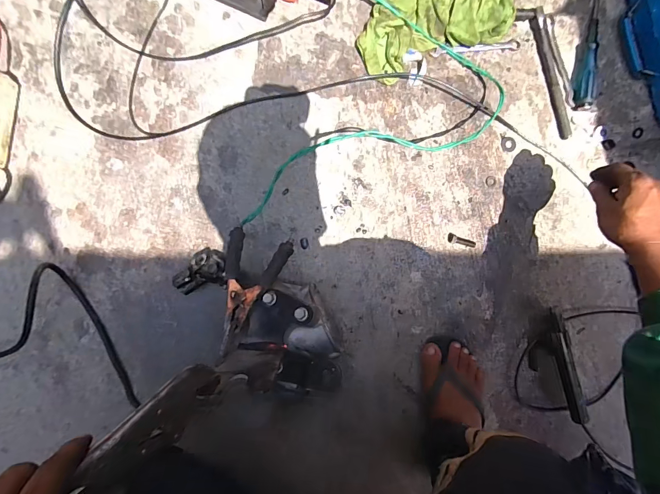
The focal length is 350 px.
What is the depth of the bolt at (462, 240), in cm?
60.2
